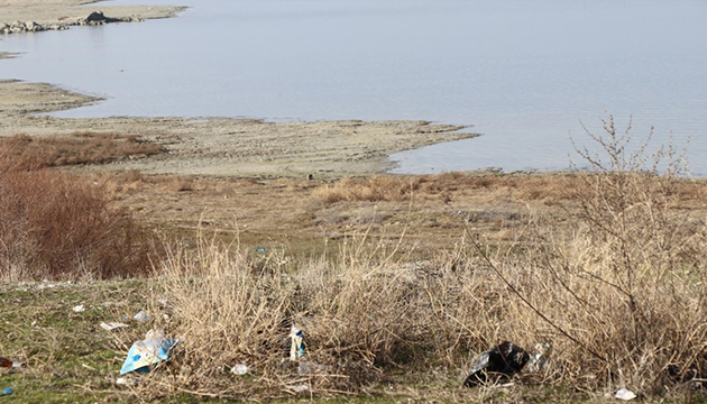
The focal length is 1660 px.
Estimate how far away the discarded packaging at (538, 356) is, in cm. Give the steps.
Endpoints: (544, 341), (534, 372)
Physical size ≈ 24.5 cm
Apparent size = √((544 - 534)² + (372 - 341)²) = 33 px
Distance from the camera = focal length × physical size / apparent size = 1660 × 24.5 / 33 = 1232.4 cm
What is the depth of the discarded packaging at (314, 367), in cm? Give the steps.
Endpoints: (297, 368), (331, 368)
Physical size ≈ 25.2 cm
Apparent size = 331 - 297 = 34 px
Distance from the camera = focal length × physical size / apparent size = 1660 × 25.2 / 34 = 1230.4 cm
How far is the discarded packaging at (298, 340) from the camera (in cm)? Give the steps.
Endpoints: (297, 325), (296, 360)
Physical size ≈ 27.6 cm
Apparent size = √((297 - 296)² + (360 - 325)²) = 35 px
Distance from the camera = focal length × physical size / apparent size = 1660 × 27.6 / 35 = 1309.0 cm
